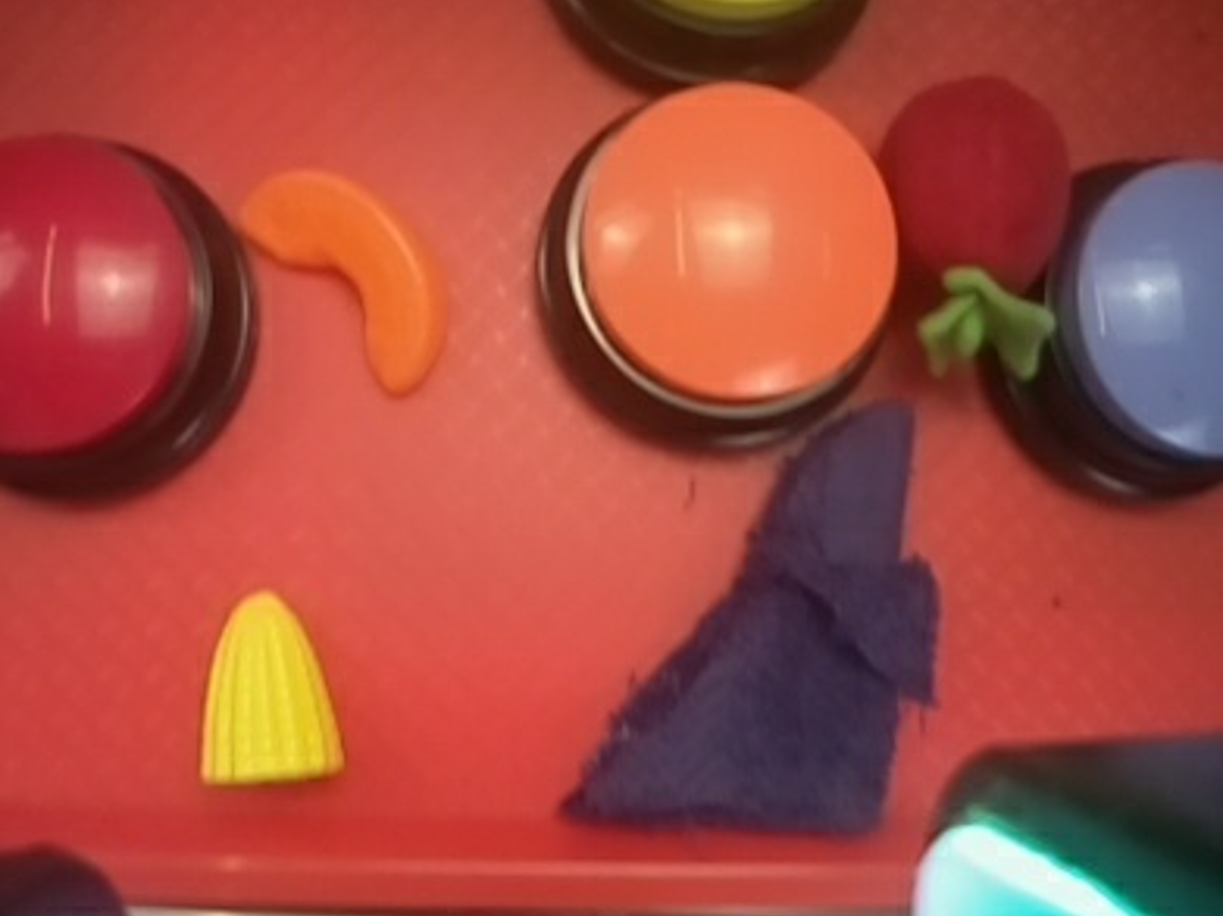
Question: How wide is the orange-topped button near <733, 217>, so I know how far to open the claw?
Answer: 2.8 in

